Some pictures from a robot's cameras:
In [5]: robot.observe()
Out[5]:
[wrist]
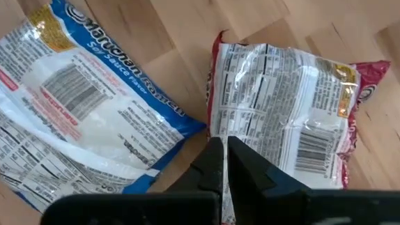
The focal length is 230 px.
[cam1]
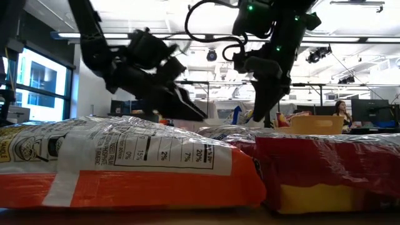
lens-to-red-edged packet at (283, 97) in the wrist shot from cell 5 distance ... 12.7 cm
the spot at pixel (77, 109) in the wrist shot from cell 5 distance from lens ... 12.9 cm
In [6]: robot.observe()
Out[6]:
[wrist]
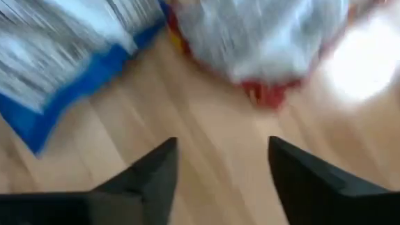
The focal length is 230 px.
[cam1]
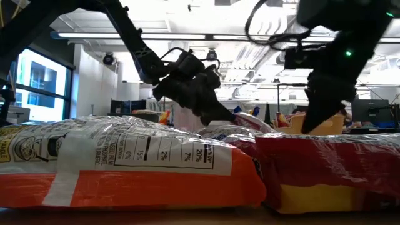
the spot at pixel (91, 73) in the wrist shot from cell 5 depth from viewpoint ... 13.6 cm
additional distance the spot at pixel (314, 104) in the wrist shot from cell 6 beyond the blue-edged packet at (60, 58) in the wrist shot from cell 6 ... 6.3 cm
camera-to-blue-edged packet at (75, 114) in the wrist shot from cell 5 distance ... 12.9 cm
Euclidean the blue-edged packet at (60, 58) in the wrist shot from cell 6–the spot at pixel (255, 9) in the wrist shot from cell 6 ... 10.8 cm
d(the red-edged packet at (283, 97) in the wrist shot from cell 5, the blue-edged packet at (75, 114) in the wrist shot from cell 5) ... 11.9 cm
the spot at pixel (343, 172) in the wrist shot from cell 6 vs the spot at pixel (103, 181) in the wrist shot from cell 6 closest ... the spot at pixel (343, 172) in the wrist shot from cell 6
